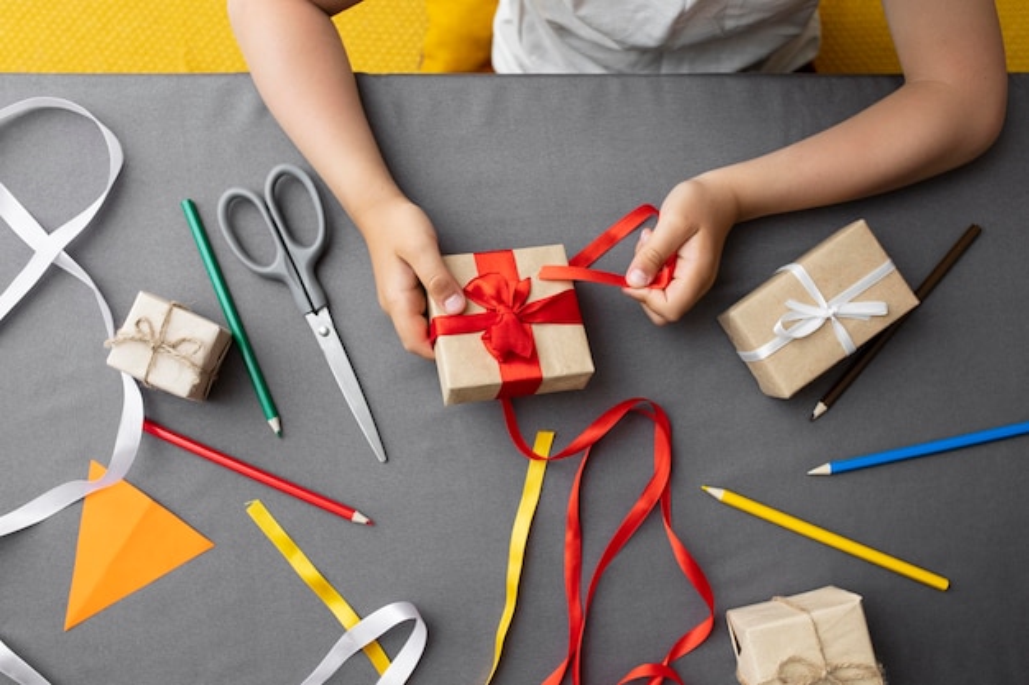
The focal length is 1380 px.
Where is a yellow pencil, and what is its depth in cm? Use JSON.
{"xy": [827, 537], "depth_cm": 95.1}
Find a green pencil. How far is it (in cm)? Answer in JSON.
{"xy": [232, 316], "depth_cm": 92.3}
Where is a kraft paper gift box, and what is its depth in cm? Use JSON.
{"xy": [817, 311], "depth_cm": 93.6}
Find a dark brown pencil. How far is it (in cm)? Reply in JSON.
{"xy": [896, 324], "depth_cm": 98.4}
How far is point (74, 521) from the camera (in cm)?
89.9
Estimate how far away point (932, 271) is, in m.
0.998
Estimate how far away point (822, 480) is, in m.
0.962
